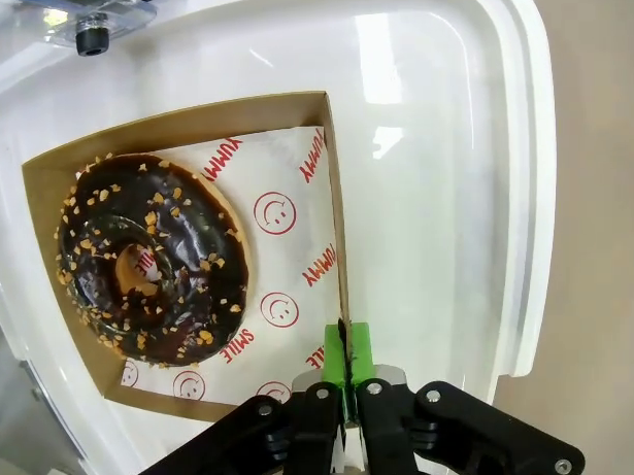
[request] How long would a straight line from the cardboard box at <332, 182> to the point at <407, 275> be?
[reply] 54 mm
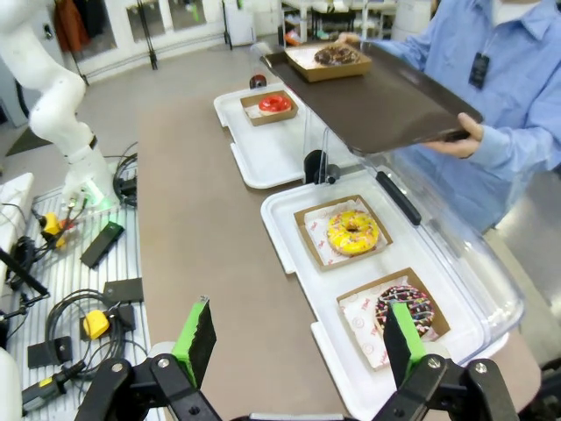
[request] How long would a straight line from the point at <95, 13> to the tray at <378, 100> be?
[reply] 4159 mm
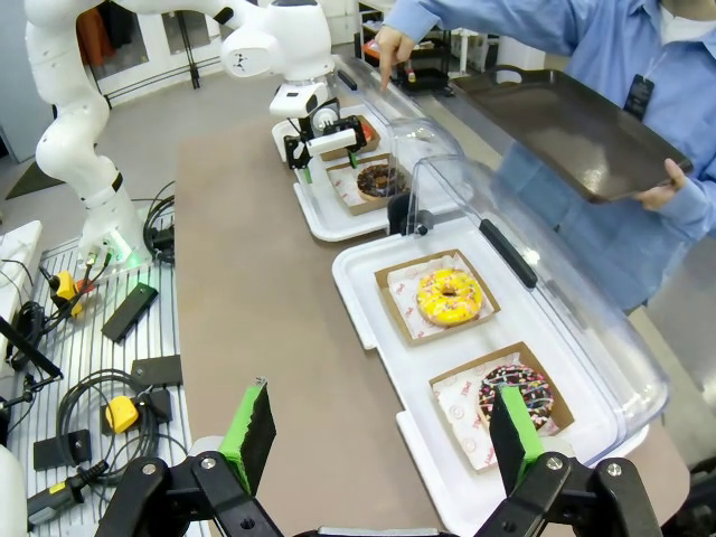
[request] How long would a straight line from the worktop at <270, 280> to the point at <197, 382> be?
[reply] 201 mm
